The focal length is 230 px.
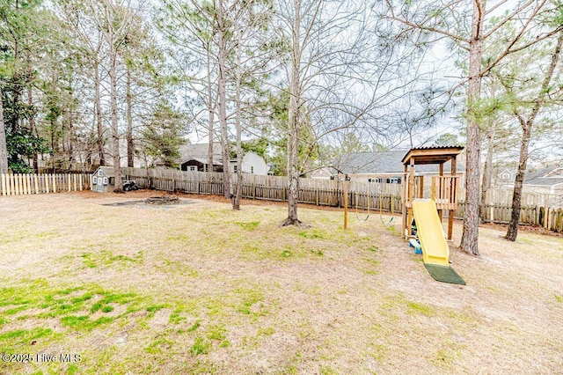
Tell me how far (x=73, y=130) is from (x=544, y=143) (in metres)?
24.6

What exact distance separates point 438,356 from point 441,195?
5.05 metres

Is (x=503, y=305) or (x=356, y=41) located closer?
(x=503, y=305)

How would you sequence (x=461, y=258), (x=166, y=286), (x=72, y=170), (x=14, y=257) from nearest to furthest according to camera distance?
(x=166, y=286) → (x=14, y=257) → (x=461, y=258) → (x=72, y=170)

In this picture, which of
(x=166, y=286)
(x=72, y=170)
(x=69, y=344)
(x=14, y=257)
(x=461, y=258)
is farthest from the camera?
(x=72, y=170)

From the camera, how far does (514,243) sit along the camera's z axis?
6.63 meters

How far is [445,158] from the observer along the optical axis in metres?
6.88

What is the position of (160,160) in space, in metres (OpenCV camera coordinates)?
(-9.84, -2.18, 18.31)

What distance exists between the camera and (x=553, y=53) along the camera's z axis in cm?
554

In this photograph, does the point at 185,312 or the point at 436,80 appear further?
the point at 436,80

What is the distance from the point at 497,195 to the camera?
9.35 metres

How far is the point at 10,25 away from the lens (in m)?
10.2

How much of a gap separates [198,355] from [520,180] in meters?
9.78

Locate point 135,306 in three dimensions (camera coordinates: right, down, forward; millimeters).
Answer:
(-1658, 1357, 2562)

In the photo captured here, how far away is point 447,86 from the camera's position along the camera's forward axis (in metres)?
5.10

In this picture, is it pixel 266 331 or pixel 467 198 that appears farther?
pixel 467 198

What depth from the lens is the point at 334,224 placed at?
24.9 feet

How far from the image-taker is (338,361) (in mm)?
1949

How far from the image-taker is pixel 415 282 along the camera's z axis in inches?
146

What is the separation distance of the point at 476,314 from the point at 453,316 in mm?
366

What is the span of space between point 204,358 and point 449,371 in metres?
2.08

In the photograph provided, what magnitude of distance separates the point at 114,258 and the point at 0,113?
13046 mm

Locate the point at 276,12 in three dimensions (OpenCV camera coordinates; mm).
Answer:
(-131, -4738, 6105)
